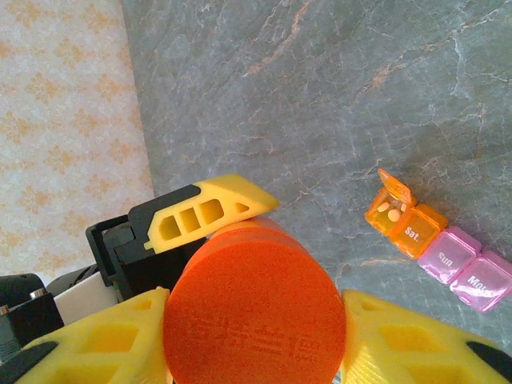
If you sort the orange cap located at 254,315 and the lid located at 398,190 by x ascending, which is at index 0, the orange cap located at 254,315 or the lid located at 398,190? the orange cap
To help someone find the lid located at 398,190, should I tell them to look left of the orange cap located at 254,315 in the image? no
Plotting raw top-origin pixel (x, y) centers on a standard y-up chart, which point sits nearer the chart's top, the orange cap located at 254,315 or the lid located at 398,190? the orange cap
